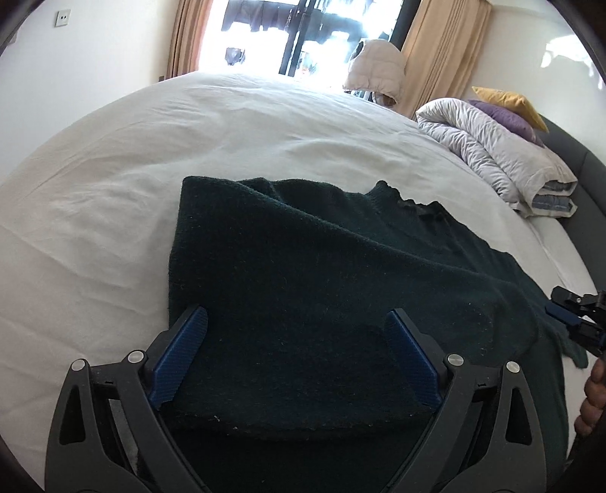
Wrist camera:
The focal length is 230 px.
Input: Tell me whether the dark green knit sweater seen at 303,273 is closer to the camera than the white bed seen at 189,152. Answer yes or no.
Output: Yes
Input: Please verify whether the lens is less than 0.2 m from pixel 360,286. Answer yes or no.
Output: Yes
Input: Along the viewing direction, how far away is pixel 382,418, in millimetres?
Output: Around 83 mm
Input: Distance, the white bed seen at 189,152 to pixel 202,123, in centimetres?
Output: Around 9.6 cm
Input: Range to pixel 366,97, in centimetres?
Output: Around 173.7 cm
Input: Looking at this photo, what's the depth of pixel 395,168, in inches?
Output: Around 14.0 in
